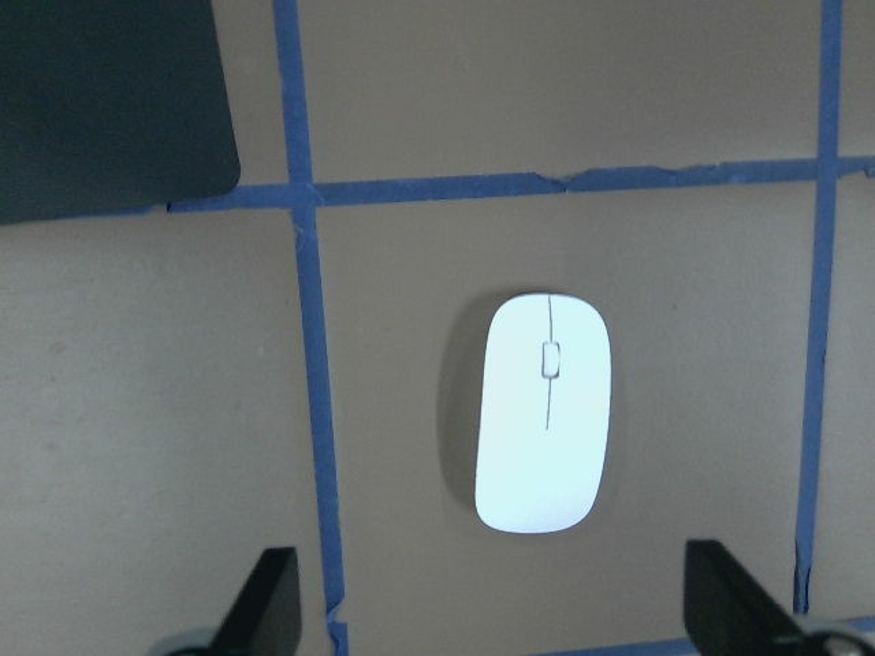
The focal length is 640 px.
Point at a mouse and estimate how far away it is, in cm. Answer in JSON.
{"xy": [544, 402], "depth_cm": 27.9}
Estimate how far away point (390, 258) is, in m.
0.28
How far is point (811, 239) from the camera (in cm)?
29.9
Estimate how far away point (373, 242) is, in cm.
28.1
